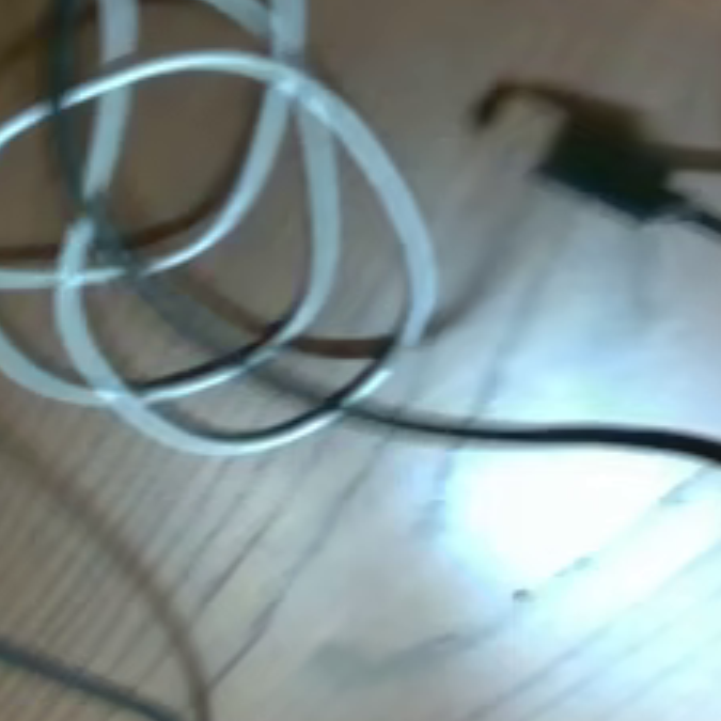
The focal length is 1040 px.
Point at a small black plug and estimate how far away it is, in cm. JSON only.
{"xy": [600, 161], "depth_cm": 22.7}
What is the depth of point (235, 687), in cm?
28.8
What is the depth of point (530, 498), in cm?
26.5
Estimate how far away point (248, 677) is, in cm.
28.7
